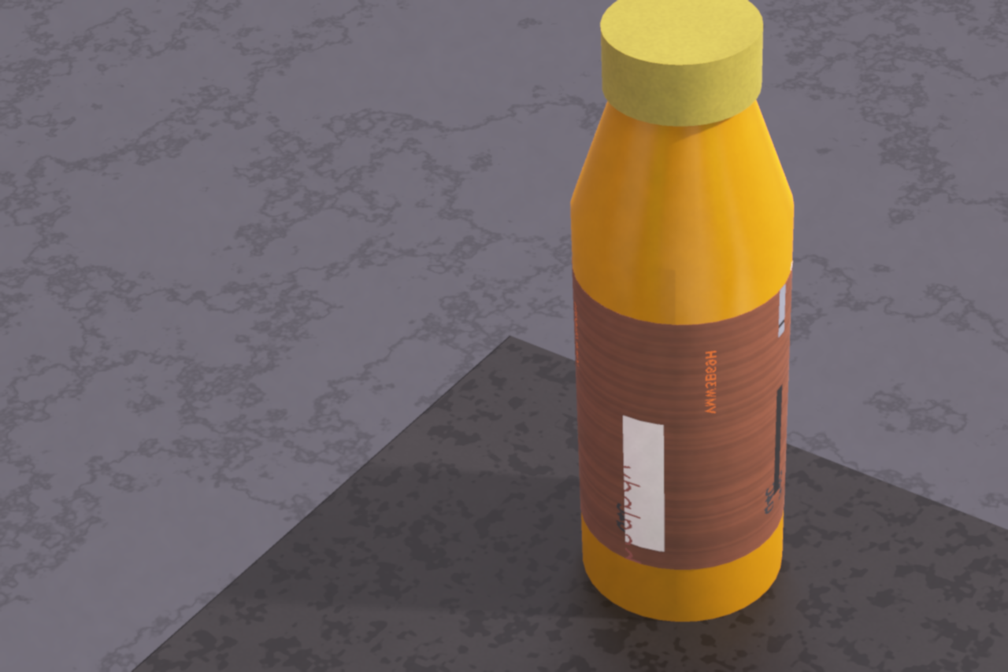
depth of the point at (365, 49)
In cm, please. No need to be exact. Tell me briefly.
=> About 243 centimeters from the camera.
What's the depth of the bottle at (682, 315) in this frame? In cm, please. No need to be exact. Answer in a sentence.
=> It's roughly 44 centimeters from the lens.
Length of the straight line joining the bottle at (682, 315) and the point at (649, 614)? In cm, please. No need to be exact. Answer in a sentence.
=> It's about 8 centimeters.
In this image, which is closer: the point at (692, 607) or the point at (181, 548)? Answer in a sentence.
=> The point at (692, 607) is nearer the lens.
